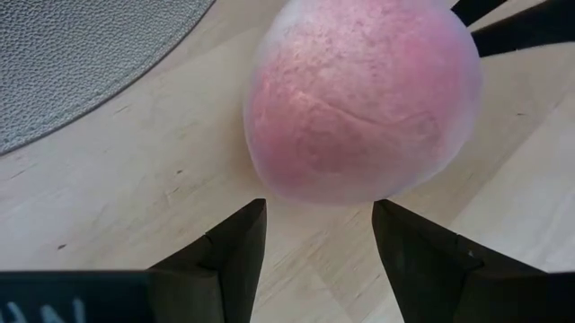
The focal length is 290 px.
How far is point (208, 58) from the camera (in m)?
0.13
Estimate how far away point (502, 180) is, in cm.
19.5
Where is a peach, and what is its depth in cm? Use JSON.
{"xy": [364, 100], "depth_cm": 8.4}
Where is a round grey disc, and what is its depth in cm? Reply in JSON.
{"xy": [81, 45], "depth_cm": 11.3}
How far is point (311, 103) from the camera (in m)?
0.09
